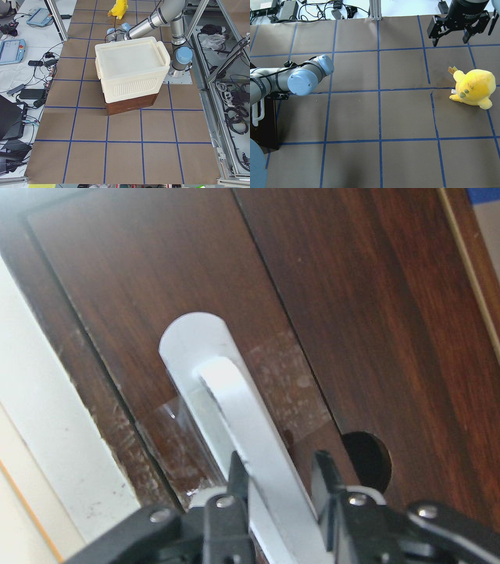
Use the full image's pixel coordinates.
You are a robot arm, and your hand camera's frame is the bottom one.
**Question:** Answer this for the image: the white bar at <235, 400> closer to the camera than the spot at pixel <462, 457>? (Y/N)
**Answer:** Y

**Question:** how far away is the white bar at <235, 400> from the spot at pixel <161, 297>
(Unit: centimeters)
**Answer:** 5.3

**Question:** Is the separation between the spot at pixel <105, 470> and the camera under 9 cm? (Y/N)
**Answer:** N

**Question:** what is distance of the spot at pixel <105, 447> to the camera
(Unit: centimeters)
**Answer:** 15.2

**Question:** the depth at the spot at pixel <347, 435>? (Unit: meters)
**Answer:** 0.174

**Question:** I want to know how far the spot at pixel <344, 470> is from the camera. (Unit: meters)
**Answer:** 0.175

